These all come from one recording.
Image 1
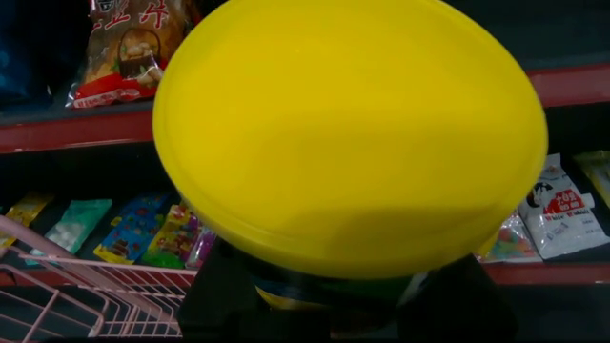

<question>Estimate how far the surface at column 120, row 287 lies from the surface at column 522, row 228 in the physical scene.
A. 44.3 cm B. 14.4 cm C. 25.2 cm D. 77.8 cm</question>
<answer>D.</answer>
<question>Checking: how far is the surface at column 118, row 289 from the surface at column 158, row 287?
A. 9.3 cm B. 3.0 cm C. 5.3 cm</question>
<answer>A.</answer>
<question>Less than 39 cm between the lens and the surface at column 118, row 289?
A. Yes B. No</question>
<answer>B.</answer>
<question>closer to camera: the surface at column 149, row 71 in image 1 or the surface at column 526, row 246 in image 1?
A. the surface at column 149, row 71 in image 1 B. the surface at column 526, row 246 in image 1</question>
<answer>A.</answer>
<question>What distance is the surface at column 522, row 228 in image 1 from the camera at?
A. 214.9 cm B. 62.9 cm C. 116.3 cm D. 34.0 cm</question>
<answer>B.</answer>
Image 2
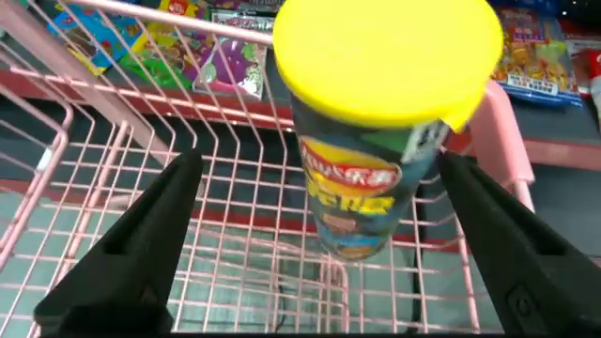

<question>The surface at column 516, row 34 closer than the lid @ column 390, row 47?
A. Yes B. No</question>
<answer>B.</answer>
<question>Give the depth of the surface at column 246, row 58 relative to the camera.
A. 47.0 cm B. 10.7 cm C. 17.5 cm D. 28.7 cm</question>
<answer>A.</answer>
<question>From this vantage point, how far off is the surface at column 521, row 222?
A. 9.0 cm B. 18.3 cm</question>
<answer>A.</answer>
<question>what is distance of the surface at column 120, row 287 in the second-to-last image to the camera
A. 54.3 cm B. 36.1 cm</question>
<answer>A.</answer>
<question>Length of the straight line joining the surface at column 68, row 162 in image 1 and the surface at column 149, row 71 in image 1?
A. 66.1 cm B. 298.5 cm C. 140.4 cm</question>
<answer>A.</answer>
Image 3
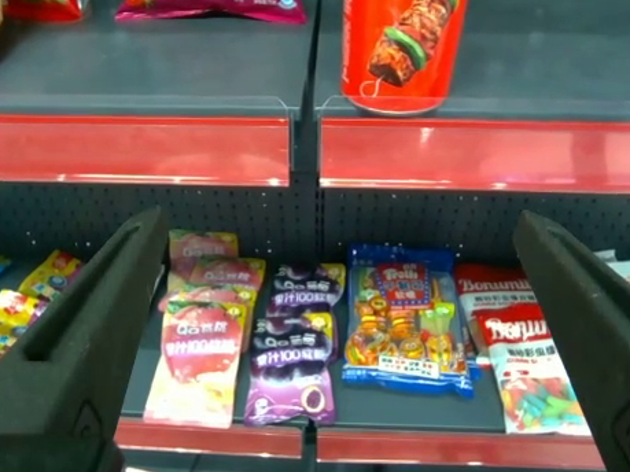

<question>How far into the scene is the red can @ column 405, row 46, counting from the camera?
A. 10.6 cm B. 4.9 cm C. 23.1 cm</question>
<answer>C.</answer>
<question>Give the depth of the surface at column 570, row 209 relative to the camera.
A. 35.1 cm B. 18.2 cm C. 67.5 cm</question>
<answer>C.</answer>
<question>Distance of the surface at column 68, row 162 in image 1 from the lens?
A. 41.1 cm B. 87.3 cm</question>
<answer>B.</answer>
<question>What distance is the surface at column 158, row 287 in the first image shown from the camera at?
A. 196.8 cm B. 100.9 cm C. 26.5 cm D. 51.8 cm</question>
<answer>D.</answer>
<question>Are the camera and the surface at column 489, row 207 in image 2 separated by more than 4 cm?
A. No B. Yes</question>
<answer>B.</answer>
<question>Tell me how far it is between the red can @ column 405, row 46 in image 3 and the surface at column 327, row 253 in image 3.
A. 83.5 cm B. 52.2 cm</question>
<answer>B.</answer>
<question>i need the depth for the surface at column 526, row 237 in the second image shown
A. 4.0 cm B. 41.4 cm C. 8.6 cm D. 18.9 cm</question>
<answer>C.</answer>
